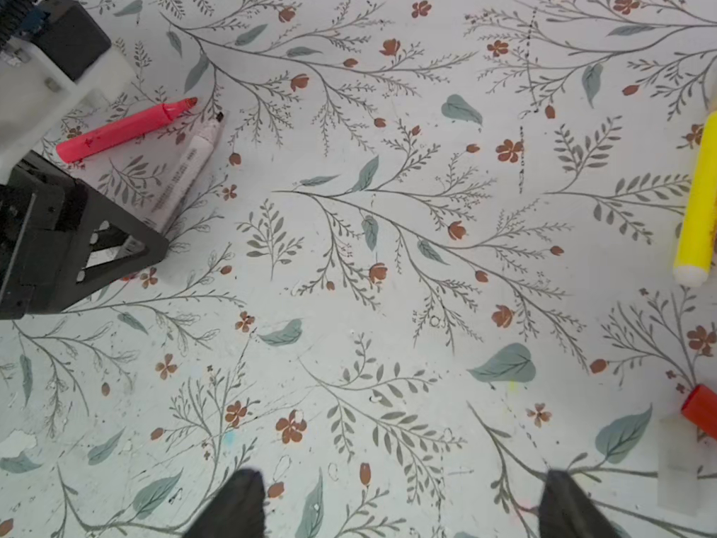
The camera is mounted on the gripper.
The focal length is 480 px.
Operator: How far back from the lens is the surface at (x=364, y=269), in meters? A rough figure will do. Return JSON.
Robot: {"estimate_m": 0.29}
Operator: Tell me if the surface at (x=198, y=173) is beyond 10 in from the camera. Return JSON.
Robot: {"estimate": true}
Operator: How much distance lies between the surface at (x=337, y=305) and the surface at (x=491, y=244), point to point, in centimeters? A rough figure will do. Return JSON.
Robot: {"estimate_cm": 10}
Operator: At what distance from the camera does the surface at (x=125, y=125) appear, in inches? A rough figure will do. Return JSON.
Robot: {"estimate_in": 15}
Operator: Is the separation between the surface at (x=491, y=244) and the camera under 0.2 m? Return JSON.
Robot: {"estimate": false}
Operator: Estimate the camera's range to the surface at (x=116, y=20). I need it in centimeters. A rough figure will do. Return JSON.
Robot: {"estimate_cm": 46}
